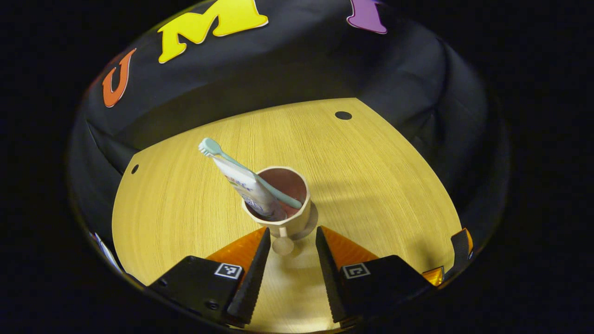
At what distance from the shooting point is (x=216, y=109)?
1.322ft

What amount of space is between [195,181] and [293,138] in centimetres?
27.6

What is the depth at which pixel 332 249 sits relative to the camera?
0.092 metres

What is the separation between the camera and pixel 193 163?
348mm

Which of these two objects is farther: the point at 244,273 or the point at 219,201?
the point at 219,201

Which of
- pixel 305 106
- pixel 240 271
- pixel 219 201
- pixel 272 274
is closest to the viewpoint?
pixel 240 271

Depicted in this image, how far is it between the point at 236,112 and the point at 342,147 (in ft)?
1.198

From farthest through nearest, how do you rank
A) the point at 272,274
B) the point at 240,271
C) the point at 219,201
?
the point at 219,201 → the point at 272,274 → the point at 240,271

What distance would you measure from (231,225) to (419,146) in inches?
27.29

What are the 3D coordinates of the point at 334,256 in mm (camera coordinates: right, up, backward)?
(26, -64, -81)

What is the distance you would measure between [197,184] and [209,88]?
0.321 metres

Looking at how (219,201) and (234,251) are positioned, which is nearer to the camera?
(234,251)

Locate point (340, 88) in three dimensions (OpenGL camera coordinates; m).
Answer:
(0.154, 0.320, -0.419)

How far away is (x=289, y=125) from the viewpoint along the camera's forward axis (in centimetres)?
39.1

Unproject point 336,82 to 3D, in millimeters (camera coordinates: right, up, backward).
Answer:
(136, 332, -393)

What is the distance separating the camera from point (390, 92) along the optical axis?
32.5 cm

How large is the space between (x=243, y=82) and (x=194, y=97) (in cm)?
16.8

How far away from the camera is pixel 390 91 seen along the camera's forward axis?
324 millimetres

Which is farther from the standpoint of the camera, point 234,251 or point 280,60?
point 280,60

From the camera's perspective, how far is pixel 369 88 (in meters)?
0.398

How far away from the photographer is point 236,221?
0.243 meters

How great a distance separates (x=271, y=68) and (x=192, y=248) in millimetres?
541

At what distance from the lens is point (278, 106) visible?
0.461 m
